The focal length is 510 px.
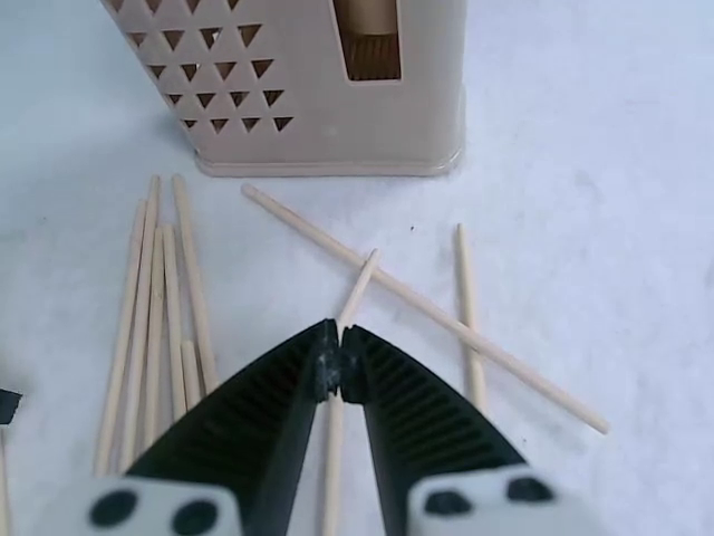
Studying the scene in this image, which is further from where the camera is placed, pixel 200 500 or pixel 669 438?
pixel 669 438

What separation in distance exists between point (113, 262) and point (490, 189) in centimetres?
19.5

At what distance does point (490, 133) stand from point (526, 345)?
0.117 meters

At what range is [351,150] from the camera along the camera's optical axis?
249mm

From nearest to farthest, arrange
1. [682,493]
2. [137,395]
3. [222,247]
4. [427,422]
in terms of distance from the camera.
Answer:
[427,422] < [682,493] < [137,395] < [222,247]

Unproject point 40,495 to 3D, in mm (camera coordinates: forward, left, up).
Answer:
(205, 126, -95)

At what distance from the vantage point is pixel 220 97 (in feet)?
0.750

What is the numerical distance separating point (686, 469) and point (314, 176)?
0.202m

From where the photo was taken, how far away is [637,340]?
0.655 feet

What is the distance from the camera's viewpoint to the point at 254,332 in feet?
0.748

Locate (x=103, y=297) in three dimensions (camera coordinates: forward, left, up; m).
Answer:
(0.251, 0.122, -0.018)

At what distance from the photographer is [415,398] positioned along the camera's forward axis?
105 millimetres

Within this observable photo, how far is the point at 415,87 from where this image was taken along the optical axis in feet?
0.690

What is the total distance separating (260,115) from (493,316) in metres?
0.138

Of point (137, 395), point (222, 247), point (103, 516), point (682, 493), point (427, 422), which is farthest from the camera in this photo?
point (222, 247)

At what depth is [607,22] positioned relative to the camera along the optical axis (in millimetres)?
291

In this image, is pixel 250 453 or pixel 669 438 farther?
pixel 669 438

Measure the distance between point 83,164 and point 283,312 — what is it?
0.565ft

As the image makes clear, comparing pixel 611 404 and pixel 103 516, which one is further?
pixel 611 404

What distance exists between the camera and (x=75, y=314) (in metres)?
0.249

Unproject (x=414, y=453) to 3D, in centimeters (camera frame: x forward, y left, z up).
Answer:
(8.9, -1.1, -3.4)

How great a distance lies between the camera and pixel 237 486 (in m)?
0.080

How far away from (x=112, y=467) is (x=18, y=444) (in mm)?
48
